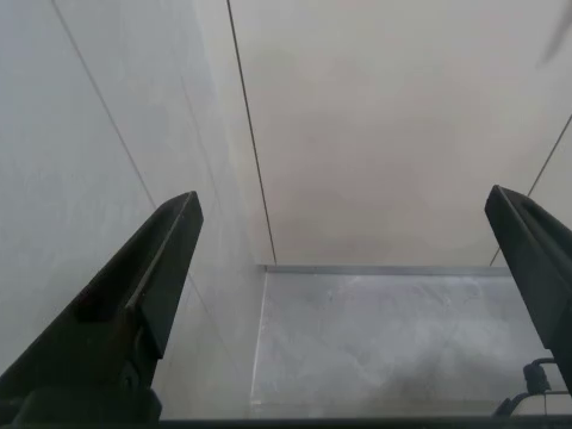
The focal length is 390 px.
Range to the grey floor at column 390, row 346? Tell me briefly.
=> Close to 70.9 centimeters.
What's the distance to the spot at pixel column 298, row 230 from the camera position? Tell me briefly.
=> I'd estimate 63.0 centimeters.
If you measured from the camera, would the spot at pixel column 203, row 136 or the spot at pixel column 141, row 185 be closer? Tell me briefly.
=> That's the spot at pixel column 141, row 185.
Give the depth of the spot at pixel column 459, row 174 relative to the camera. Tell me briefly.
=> 51.8 centimeters from the camera.
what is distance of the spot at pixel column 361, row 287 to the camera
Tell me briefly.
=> It's 79.3 centimeters away.
